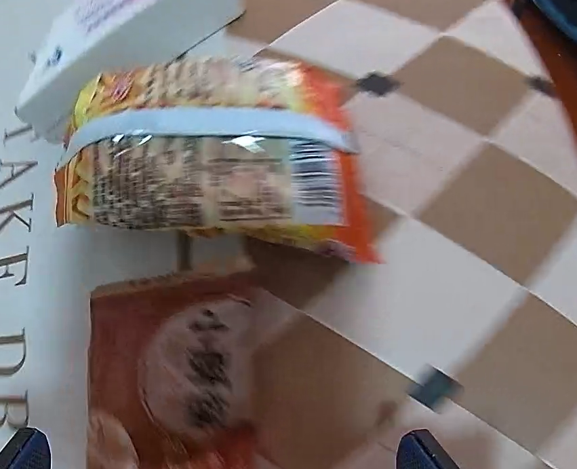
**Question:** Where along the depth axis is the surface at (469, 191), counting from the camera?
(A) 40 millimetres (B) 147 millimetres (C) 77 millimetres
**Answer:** (B) 147 millimetres

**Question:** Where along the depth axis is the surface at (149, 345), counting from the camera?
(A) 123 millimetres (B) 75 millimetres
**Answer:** (A) 123 millimetres

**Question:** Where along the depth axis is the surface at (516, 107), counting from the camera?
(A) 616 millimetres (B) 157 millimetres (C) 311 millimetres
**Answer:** (B) 157 millimetres

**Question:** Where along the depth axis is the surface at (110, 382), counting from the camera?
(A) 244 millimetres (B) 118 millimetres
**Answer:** (B) 118 millimetres

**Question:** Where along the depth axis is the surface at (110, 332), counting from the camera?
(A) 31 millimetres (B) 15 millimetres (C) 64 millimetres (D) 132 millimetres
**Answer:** (D) 132 millimetres

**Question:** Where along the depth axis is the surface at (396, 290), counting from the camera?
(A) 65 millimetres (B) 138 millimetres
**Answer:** (B) 138 millimetres

